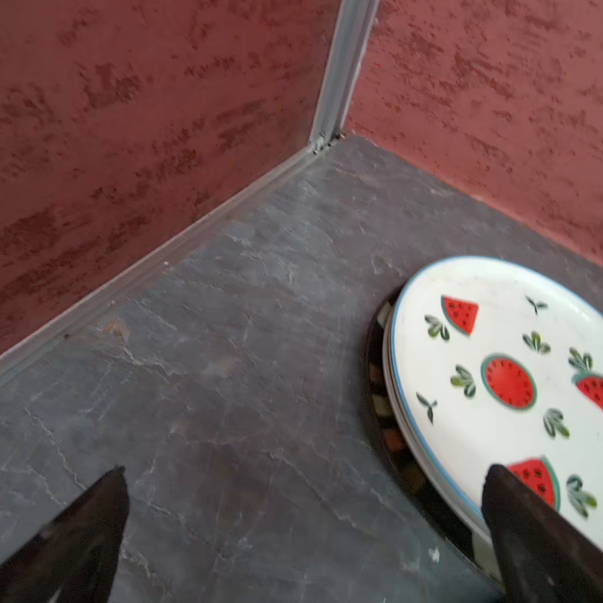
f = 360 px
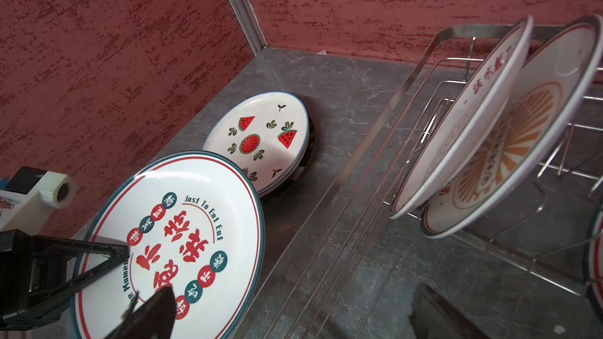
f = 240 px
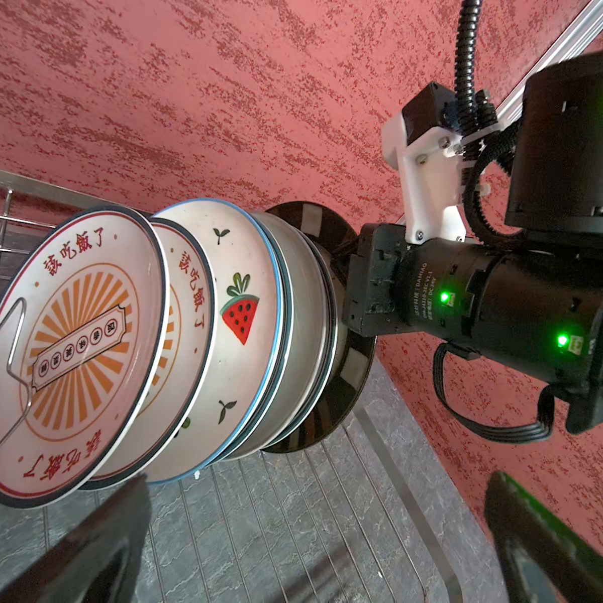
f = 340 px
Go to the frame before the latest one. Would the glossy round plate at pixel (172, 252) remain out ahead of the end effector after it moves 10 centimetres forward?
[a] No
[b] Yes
b
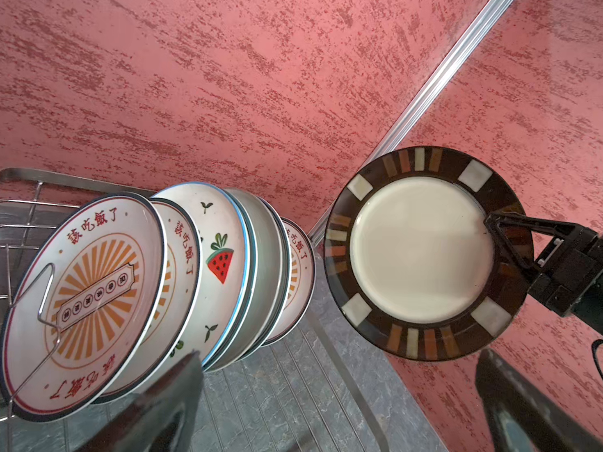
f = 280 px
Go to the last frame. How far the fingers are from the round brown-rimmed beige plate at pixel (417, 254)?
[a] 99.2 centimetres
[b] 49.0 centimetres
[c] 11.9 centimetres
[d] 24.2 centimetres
d
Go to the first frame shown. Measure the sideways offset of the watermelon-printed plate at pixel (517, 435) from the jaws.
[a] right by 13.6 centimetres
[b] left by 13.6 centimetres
a
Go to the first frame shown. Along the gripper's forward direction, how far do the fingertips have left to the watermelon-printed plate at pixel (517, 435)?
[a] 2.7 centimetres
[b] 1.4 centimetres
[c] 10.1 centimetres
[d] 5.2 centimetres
c
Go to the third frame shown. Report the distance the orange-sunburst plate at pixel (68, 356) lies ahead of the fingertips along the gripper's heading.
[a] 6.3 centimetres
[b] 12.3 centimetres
b
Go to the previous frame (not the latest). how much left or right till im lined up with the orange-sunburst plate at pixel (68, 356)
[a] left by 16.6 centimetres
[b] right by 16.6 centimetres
a
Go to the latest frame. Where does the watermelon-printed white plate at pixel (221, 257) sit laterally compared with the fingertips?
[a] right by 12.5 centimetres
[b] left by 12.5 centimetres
b
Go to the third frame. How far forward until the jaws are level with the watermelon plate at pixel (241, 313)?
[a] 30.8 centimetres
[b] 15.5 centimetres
b
